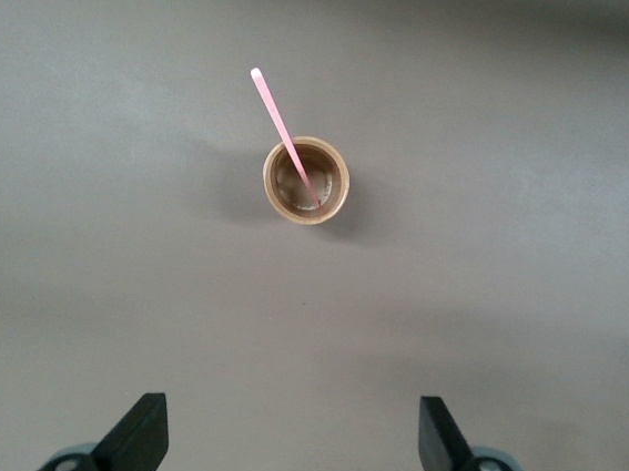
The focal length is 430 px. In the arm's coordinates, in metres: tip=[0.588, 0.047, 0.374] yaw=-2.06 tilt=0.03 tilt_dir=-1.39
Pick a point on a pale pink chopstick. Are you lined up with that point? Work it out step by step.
Pale pink chopstick: pixel (257, 77)
Where the gripper would land: (306, 269)
Offset right in the picture ≈ -0.030 m
Offset up in the picture ≈ 0.169 m
Picture right, in the arm's axes = (cos(yaw), sin(yaw)) = (cos(-2.06), sin(-2.06)) = (-0.470, -0.883)
Picture up, in the arm's axes = (-sin(yaw), cos(yaw)) = (0.883, -0.470)
Move = offset right × picture right + offset up × picture up = -0.030 × (-0.470, -0.883) + 0.169 × (0.883, -0.470) = (0.163, -0.053) m
Goal = tip + move = (0.588, 0.047) + (0.163, -0.053) = (0.751, -0.006) m
Distance to move = √(0.163² + (-0.053)²) = 0.171 m
Lined up (within 0.02 m)? 0.171 ≥ 0.02, so no
